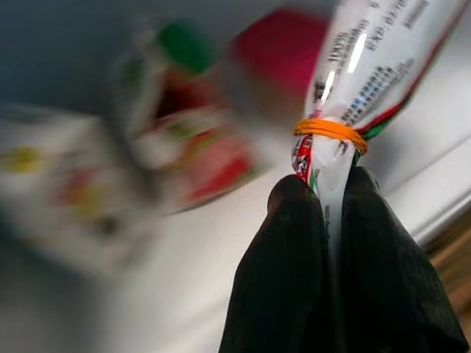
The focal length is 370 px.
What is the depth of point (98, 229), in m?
0.18
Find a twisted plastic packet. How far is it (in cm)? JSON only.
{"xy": [390, 45], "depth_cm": 9.6}
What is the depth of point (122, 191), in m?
0.19
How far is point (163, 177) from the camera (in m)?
0.21
